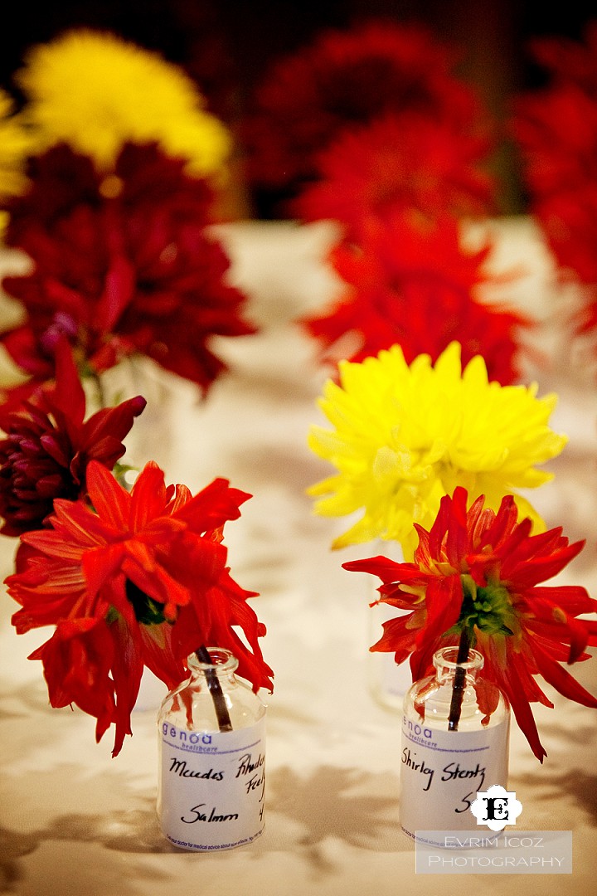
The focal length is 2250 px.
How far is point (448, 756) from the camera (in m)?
0.860
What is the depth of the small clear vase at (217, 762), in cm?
86.1
